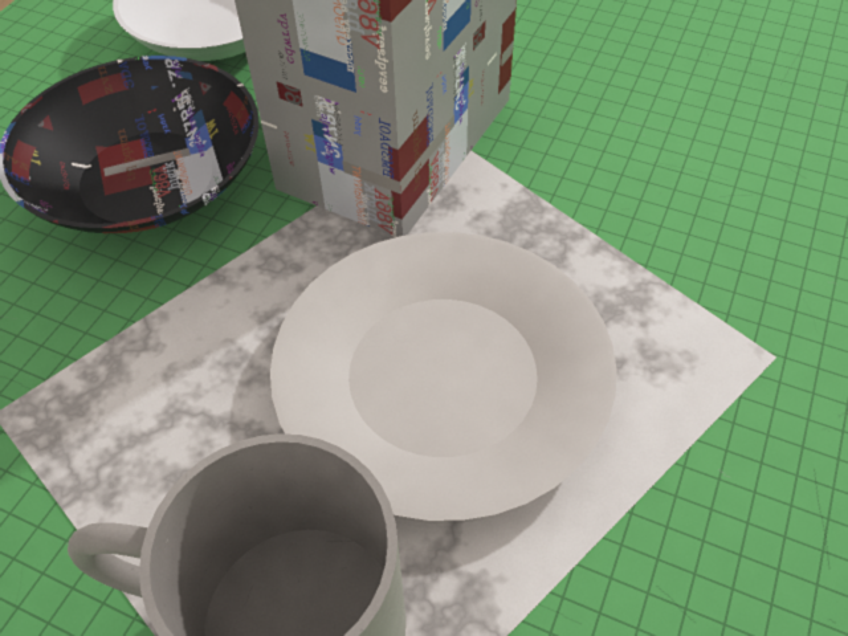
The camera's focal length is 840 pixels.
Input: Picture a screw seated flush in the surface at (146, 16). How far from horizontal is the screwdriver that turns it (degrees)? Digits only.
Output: 47
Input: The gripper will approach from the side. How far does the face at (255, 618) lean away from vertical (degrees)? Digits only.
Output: 90
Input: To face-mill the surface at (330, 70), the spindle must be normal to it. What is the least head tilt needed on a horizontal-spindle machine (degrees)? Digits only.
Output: 0
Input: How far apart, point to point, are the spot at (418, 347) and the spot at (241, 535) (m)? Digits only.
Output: 0.118
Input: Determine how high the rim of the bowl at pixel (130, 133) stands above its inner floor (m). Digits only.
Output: 0.029
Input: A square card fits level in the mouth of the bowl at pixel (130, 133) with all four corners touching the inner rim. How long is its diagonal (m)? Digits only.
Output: 0.127
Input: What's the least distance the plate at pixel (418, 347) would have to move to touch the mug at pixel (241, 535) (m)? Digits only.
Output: 0.008
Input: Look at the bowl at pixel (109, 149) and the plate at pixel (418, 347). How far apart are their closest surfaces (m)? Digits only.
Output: 0.066
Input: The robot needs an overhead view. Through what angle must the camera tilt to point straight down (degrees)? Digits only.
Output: 37
